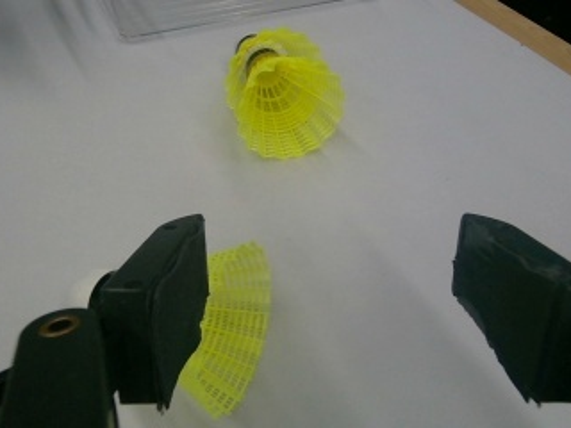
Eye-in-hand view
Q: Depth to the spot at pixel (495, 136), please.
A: 27.7cm.
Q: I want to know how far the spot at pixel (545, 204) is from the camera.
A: 24.3cm.
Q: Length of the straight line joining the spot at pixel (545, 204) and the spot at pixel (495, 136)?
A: 6.2cm.
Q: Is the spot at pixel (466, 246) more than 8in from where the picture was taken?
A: Nope.
